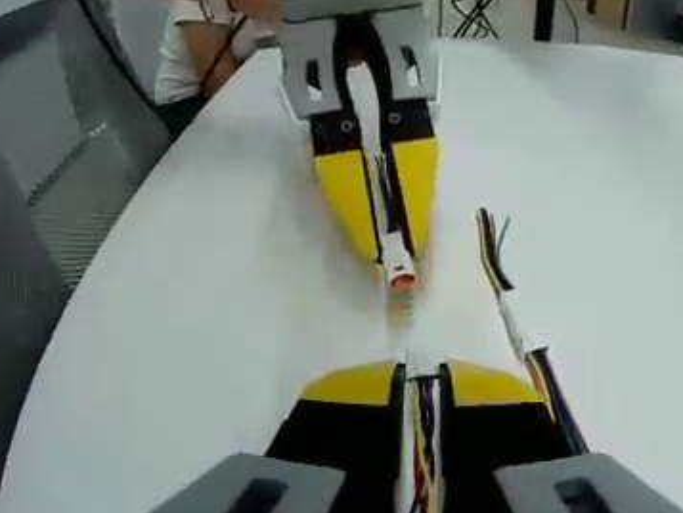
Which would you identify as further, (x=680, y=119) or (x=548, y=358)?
(x=680, y=119)

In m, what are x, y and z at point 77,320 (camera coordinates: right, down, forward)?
(-0.152, 0.043, 0.194)

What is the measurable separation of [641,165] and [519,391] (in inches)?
10.15

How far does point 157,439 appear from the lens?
145 mm

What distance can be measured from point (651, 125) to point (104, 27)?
1.637 ft

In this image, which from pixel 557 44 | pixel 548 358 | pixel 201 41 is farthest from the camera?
pixel 201 41

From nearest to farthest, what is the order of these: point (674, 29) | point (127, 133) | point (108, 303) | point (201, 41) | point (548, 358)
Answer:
point (548, 358)
point (108, 303)
point (127, 133)
point (201, 41)
point (674, 29)

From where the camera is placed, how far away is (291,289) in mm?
200

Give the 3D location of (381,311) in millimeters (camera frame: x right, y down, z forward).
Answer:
(18, 25, 185)

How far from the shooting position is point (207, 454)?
14.1cm

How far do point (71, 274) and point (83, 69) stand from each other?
0.15 metres

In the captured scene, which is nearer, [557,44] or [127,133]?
[127,133]

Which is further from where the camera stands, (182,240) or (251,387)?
(182,240)

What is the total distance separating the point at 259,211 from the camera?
0.815 ft

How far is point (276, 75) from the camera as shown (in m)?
0.44

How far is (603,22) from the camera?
3338mm

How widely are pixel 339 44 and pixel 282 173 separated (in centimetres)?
11.0

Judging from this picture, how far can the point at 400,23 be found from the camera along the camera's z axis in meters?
0.18

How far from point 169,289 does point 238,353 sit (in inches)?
2.41

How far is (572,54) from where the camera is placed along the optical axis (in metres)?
0.45

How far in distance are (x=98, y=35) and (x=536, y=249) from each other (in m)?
0.34

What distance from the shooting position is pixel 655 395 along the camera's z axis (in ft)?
0.41

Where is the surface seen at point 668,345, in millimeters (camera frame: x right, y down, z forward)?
(146, 49, 139)
